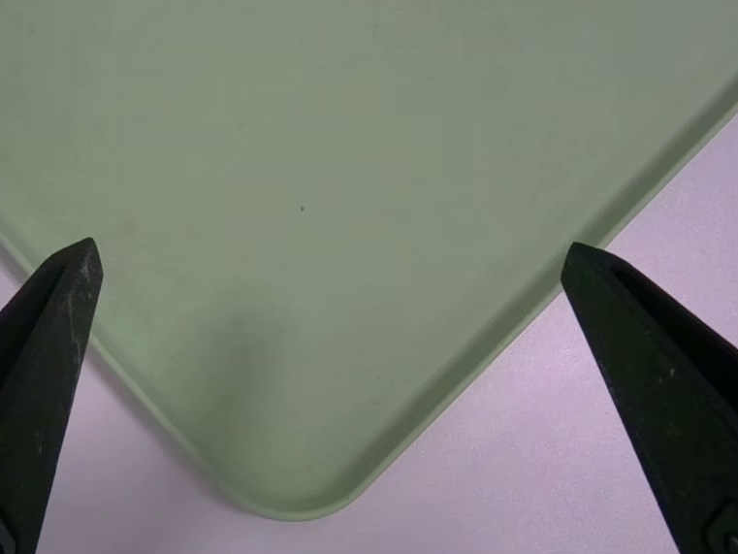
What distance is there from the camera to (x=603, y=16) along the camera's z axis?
275 mm

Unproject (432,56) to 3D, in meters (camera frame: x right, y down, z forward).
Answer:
(0.024, -0.088, 0.255)

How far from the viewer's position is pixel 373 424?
0.744 feet

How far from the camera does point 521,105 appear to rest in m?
0.260

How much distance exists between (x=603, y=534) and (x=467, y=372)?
7.9 cm

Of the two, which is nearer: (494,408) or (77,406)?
(77,406)

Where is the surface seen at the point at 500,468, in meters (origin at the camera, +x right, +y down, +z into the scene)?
(0.048, 0.070, 0.237)

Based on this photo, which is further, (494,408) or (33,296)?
(494,408)

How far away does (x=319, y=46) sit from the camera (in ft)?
0.805

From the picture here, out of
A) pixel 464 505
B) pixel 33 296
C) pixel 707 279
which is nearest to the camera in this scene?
pixel 33 296

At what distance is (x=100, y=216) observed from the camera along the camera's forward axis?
0.216 meters

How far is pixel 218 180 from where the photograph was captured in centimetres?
22.8

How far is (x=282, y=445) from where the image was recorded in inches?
8.61

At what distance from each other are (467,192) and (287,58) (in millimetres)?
87

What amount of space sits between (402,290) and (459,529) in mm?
88

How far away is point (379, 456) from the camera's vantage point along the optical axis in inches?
8.71

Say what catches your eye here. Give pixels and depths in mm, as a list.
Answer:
- green tray [345, 105]: 244 mm

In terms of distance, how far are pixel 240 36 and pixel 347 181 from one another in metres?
0.071
